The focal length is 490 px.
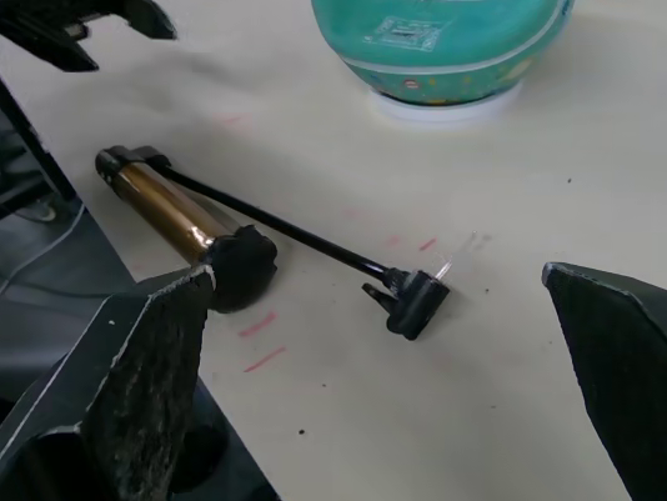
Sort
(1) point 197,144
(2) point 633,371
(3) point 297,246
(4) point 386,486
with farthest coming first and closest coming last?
(1) point 197,144
(3) point 297,246
(4) point 386,486
(2) point 633,371

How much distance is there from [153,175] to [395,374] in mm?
200

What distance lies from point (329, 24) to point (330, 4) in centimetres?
1.4

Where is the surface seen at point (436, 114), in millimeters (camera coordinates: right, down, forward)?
(72, -95, 339)

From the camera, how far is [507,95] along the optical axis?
1.109 ft

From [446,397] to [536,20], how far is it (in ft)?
0.689

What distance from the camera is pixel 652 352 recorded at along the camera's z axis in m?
0.068

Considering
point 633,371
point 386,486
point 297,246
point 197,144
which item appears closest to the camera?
point 633,371

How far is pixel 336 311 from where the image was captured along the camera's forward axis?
0.244 metres

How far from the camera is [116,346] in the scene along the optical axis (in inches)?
2.50

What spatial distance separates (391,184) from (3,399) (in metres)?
0.367

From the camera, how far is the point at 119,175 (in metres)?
0.318

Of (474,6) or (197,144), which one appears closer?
(474,6)

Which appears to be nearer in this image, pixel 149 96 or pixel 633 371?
pixel 633 371

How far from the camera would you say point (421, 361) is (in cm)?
21.5

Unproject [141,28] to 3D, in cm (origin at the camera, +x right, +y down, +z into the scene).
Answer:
(-15.4, -17.9, 38.7)

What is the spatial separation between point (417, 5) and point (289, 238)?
174 millimetres

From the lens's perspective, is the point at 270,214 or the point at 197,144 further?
the point at 197,144

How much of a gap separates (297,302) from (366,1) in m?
0.211

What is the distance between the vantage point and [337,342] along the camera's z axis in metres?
0.231

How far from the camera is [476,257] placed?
0.250 m

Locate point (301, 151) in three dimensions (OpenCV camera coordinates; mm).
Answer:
(-23, -70, 348)

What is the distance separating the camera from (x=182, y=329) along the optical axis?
0.084 m
